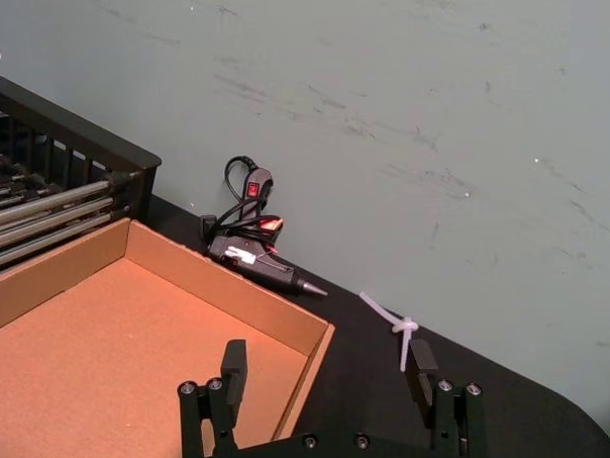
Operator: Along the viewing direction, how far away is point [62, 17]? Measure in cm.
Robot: That's 44.3 cm.
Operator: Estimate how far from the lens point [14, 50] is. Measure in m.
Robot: It's about 0.480 m away.
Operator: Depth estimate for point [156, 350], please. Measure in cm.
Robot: Depth: 28.6 cm.
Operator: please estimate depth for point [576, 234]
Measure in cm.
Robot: The depth is 34.7 cm.
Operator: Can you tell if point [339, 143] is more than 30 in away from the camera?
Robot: no
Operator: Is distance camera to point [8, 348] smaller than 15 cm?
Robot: no
